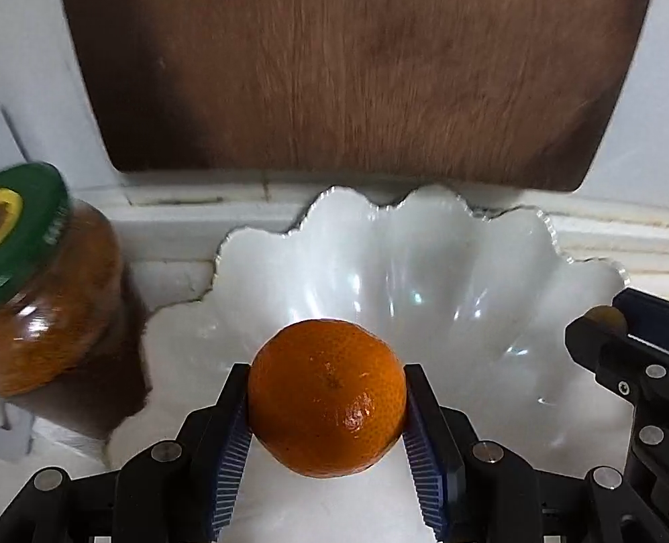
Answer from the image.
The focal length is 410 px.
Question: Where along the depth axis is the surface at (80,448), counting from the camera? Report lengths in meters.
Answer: 0.205 meters from the camera.

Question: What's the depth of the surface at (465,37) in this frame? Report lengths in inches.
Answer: I'd say 5.7 inches.

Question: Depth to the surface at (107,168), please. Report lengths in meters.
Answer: Approximately 0.244 meters.

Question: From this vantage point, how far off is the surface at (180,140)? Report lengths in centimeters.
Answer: The surface at (180,140) sits about 19.2 centimeters away.

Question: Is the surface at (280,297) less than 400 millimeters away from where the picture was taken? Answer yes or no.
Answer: Yes

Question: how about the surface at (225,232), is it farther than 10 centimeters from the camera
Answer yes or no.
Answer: Yes

